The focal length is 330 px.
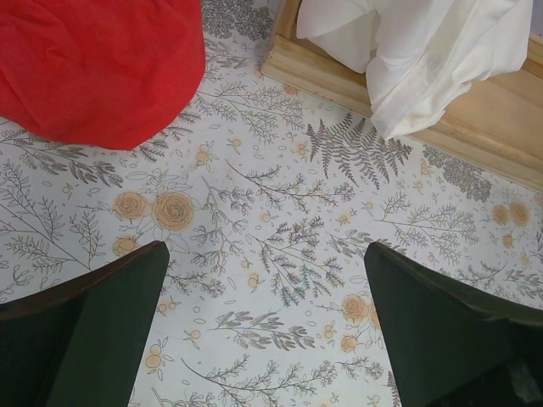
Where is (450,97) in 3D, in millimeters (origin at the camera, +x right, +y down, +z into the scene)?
(195, -122, 362)

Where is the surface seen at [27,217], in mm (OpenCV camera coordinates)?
(-217, 9, 287)

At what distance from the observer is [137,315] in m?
0.118

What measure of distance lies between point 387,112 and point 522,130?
0.335 metres

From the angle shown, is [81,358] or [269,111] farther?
[269,111]

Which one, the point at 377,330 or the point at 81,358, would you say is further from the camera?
the point at 377,330

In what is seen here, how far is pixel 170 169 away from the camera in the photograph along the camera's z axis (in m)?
0.337

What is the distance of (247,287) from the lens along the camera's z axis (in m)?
0.335

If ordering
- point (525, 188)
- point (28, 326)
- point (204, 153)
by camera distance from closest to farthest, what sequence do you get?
point (28, 326) → point (204, 153) → point (525, 188)

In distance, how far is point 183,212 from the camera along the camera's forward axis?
33.2 cm

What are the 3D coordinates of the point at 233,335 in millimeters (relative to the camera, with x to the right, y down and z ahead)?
(-39, 124, 320)

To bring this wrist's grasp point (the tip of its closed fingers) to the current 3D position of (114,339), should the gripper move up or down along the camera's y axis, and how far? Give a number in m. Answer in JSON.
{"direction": "down", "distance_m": 0.022}

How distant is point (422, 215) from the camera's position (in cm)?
42.8

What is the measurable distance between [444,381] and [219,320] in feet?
0.861

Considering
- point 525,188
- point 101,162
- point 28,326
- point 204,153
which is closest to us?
point 28,326

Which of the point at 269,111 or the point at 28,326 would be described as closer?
the point at 28,326

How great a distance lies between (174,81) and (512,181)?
0.503 metres

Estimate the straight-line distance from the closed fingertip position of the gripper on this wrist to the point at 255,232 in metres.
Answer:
0.202

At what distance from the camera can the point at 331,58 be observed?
14.45 inches

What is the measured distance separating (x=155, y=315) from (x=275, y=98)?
272 millimetres

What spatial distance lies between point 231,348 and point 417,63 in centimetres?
32.8

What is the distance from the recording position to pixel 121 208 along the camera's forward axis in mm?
313

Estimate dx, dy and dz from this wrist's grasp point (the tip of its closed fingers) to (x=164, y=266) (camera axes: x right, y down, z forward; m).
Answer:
(-0.046, 0.008, 0.000)

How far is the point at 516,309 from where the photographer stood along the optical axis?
7.6cm

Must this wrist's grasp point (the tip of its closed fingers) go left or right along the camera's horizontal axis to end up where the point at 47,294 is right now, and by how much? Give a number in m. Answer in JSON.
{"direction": "left", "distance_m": 0.057}

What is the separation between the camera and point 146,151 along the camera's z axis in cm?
33.3

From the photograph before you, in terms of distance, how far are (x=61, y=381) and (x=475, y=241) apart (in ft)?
1.628
